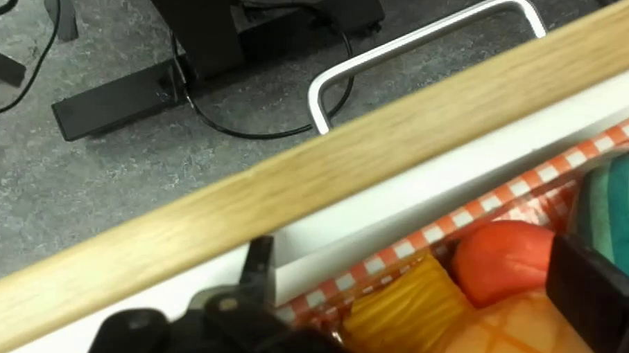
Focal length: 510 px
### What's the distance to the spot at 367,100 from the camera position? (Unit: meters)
1.032 m

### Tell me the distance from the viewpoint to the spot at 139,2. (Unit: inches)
40.3 in

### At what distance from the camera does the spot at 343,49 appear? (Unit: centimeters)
103.1 cm

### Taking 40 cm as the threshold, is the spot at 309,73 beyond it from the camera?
Yes

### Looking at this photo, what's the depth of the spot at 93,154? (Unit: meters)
1.004 m

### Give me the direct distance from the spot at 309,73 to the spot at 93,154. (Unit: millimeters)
458 mm

